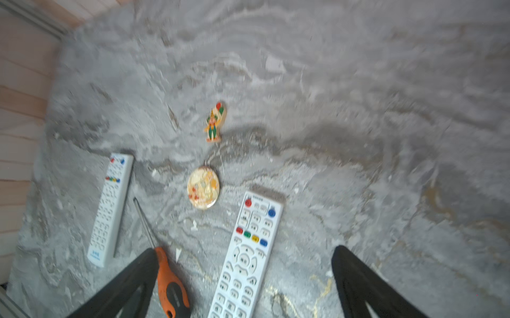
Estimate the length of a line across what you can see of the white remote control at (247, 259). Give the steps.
True size ≈ 4.9 cm
Endpoints: (227, 254), (266, 265)
Apparent size = √((266 - 227)² + (265 - 254)²) = 41 px
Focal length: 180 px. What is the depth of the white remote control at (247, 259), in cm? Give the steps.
Depth = focal length × true size / apparent size = 180 × 4.9 / 41 = 21.5 cm
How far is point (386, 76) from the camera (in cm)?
19.2
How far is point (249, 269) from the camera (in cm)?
20.4
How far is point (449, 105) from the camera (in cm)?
16.8
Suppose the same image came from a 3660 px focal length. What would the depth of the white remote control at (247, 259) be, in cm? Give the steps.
Depth = focal length × true size / apparent size = 3660 × 4.9 / 41 = 437.4 cm
